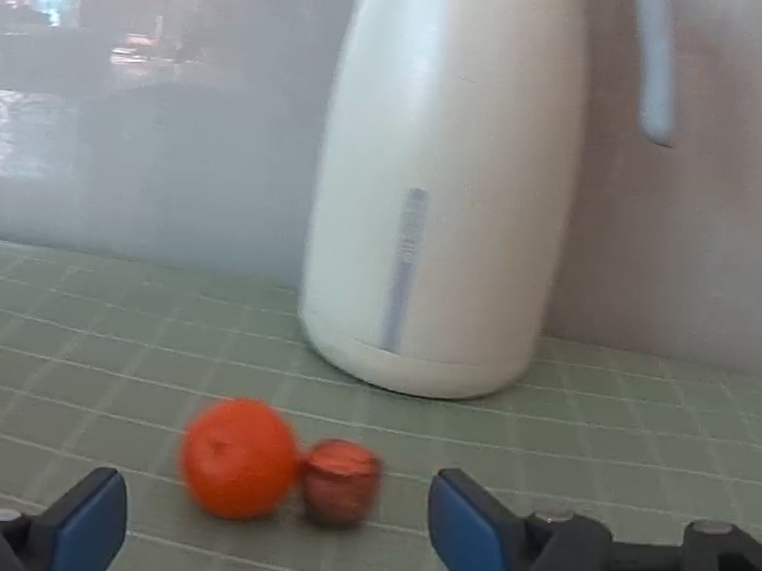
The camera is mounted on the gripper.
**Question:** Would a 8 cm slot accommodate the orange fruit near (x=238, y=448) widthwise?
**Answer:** Yes.

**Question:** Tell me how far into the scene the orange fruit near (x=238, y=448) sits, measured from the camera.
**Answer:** 23.6 cm.

